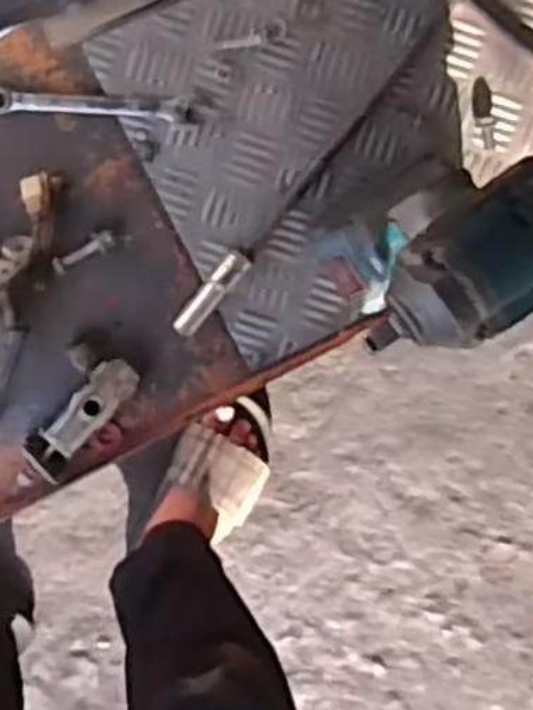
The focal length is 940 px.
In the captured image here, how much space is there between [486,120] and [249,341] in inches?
9.56

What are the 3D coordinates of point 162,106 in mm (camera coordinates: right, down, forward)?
(-76, -183, 676)

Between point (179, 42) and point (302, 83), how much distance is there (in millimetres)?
96

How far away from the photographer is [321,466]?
1.203 meters

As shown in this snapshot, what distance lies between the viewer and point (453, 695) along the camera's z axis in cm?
123.1

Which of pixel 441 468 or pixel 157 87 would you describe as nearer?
pixel 157 87

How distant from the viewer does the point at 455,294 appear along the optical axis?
46.4cm

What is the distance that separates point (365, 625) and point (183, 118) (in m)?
0.785

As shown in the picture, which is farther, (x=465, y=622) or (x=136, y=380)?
(x=465, y=622)

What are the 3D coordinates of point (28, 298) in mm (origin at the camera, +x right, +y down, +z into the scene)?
(-176, -41, 689)

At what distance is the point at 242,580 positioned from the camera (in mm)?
1211

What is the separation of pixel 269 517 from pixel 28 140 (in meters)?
0.665

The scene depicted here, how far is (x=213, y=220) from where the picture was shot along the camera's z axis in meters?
0.697

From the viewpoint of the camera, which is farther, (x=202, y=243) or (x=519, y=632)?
(x=519, y=632)

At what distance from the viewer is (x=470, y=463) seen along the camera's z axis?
1.197 meters

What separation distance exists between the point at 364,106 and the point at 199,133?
123 millimetres

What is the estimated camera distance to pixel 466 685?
4.014 feet

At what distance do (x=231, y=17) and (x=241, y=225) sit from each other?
0.154 meters

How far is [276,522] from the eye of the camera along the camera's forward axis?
1.211m

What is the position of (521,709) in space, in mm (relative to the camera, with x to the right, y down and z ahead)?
(310, 431, 1278)

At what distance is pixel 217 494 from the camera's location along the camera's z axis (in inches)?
44.30
